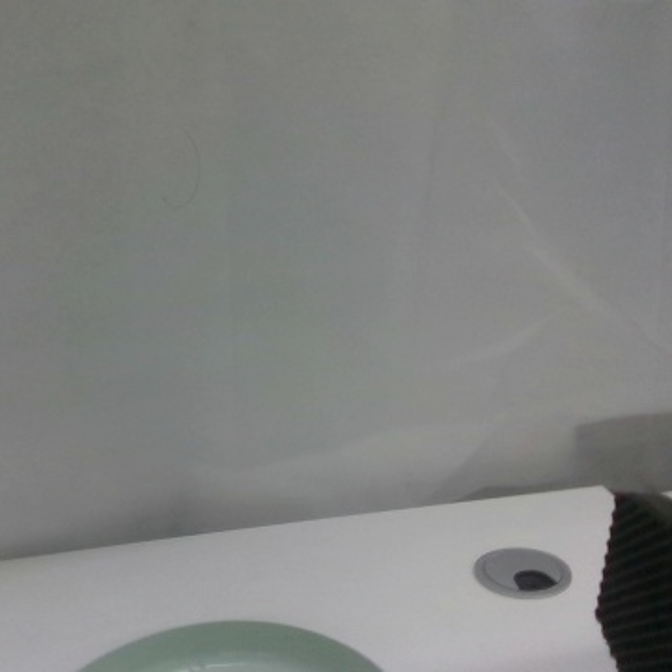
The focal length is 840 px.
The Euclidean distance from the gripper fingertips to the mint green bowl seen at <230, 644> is 35.9cm.
